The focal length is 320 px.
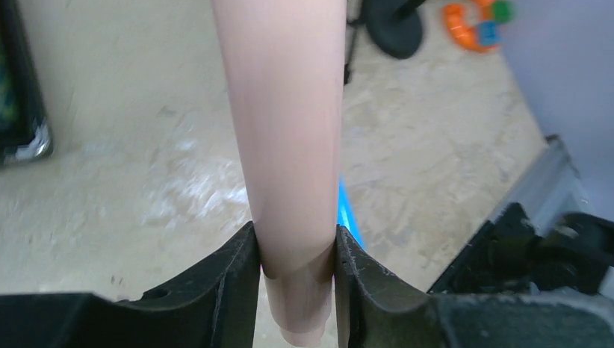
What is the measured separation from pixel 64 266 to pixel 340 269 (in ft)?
0.857

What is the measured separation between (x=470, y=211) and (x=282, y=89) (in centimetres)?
47.2

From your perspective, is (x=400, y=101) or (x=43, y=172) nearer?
(x=43, y=172)

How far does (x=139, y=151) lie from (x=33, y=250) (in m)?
0.109

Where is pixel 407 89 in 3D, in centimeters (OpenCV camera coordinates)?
(14.3, -11.9, 45.2)

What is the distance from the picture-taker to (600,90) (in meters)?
0.508

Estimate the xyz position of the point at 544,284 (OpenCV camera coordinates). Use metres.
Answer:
(0.296, 0.138, 0.386)

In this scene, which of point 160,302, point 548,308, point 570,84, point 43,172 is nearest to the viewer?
point 548,308

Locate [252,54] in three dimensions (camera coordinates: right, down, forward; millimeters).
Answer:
(-13, -28, 74)

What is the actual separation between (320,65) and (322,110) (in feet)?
0.040

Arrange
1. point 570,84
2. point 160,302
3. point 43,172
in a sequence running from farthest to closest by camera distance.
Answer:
1. point 570,84
2. point 43,172
3. point 160,302

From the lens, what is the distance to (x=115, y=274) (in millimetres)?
274

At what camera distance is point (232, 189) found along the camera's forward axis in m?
0.327

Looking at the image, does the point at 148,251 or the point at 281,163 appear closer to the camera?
the point at 281,163

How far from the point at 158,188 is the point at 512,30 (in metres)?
0.623

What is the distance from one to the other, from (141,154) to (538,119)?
670mm

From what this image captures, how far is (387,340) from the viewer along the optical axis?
0.049m

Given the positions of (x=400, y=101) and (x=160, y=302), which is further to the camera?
(x=400, y=101)

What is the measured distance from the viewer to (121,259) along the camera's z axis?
277 mm

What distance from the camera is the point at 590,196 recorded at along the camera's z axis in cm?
59.7

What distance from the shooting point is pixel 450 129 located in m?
0.479

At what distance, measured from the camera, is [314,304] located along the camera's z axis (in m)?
0.136

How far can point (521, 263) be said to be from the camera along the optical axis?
0.415 metres
